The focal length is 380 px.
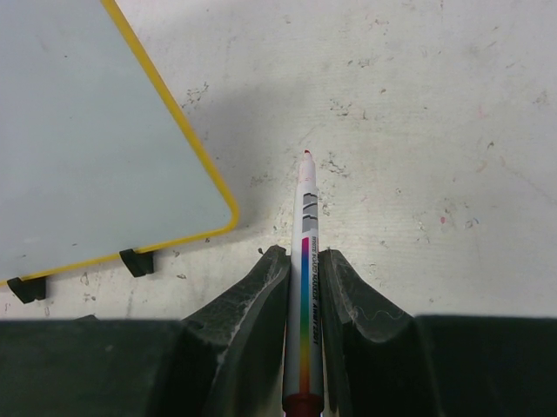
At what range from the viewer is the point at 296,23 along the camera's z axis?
1.278 ft

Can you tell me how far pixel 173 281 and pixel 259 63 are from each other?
0.240 metres

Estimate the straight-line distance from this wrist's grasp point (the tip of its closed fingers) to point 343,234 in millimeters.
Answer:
189

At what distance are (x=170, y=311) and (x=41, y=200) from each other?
15.2 centimetres

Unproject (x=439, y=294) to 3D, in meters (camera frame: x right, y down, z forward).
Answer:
(0.130, 0.069, 0.294)

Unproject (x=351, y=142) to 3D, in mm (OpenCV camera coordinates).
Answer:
(68, -61, 345)

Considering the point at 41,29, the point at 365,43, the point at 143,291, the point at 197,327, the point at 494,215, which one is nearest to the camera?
the point at 197,327

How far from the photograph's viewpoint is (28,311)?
445 millimetres

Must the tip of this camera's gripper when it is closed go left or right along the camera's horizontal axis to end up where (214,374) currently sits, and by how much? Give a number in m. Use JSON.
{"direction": "left", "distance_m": 0.018}

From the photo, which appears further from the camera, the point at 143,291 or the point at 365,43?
the point at 143,291

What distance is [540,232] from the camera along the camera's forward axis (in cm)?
27.5

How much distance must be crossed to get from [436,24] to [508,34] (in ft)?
0.206

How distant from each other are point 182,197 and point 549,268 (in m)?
0.297

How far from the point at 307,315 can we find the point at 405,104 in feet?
0.912

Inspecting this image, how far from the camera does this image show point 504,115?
0.984 ft

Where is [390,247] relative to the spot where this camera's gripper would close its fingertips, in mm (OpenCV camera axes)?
(85, 15, 166)

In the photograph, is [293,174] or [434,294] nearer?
[434,294]

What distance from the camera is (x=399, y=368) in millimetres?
35

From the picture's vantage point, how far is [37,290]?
16.69 inches

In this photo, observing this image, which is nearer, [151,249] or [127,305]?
[151,249]

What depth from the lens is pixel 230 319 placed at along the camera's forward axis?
0.077 m

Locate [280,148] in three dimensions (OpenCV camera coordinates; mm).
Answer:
(3, -58, 369)

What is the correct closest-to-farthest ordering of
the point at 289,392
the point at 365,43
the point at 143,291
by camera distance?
1. the point at 289,392
2. the point at 365,43
3. the point at 143,291

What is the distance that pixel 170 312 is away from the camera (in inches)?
14.97

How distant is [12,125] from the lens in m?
0.301

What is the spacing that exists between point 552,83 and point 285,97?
23.5 cm

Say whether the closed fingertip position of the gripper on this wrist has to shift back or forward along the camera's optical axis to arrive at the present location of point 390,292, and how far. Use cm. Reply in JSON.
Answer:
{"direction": "forward", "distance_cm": 15.9}
